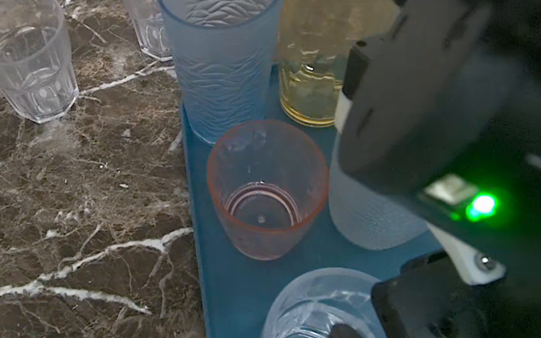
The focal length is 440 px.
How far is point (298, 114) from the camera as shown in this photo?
39.6 centimetres

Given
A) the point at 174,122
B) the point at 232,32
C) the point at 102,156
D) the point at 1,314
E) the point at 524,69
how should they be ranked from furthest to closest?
the point at 174,122 > the point at 102,156 > the point at 1,314 > the point at 232,32 > the point at 524,69

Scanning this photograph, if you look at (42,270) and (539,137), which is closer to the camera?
(539,137)

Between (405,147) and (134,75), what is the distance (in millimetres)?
389

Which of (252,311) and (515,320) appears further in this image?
(252,311)

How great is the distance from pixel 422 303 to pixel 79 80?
358 mm

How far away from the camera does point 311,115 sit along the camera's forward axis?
0.388 metres

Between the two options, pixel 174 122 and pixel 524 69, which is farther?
pixel 174 122

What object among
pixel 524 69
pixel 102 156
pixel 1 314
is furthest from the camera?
pixel 102 156

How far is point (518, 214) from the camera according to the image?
0.074 meters

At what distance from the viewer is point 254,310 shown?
32.7cm

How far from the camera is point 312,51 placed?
322mm

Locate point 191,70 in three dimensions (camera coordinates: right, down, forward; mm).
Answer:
(-55, -64, 299)

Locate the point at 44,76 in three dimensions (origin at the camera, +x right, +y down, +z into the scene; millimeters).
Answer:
(-189, -71, 333)

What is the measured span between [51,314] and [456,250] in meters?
0.271

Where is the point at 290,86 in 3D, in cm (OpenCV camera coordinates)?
(1.4, -6.4, 36.9)

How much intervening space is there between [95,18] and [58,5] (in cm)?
12.0

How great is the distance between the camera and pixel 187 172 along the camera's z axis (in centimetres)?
35.9

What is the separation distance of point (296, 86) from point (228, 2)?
0.085 metres

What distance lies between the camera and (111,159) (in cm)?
37.2

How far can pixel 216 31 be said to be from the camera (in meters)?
0.262

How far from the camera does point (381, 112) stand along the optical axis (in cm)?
8.6

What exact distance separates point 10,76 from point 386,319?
30.4 cm
